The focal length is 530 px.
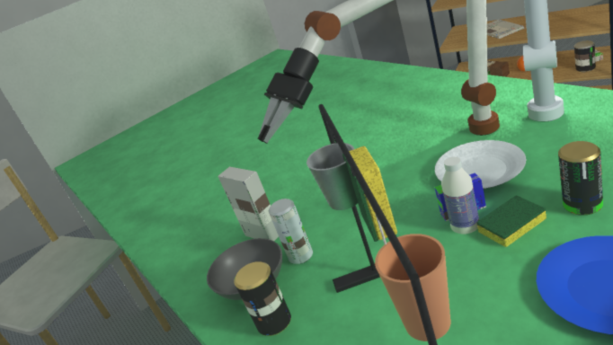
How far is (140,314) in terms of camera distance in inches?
93.15

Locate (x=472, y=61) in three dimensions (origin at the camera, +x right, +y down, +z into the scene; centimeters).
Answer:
(38.2, -25.6, 120.9)

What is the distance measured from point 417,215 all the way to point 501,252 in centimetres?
20.6

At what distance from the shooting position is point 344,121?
158.0cm

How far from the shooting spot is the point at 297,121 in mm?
1683

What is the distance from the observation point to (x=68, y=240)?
2156mm

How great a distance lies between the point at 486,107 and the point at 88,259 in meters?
1.515

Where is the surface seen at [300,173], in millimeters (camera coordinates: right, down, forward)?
(-15, 3, 1397)

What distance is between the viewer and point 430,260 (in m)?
0.599

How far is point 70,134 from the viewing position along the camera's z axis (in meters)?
2.012

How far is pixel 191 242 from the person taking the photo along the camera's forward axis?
128.2 cm

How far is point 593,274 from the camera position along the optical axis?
2.747 feet

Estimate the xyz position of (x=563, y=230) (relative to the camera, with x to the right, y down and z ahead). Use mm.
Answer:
(455, 103, 941)

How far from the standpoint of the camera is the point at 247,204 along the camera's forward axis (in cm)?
113.9
